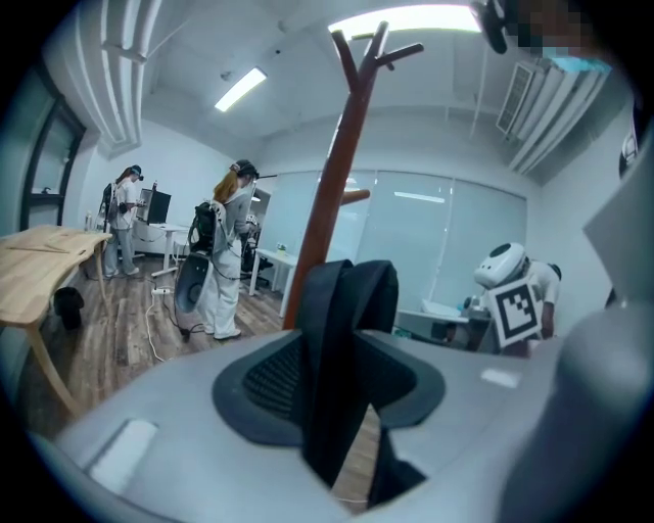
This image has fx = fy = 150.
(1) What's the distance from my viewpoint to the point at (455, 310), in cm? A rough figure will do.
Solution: 156 cm
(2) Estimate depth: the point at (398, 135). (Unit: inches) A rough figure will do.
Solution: 80 in
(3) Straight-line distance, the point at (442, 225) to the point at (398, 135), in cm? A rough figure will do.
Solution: 168 cm
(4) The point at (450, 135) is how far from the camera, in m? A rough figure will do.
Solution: 1.64 m
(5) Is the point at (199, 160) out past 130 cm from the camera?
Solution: yes
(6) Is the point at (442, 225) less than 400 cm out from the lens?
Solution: yes
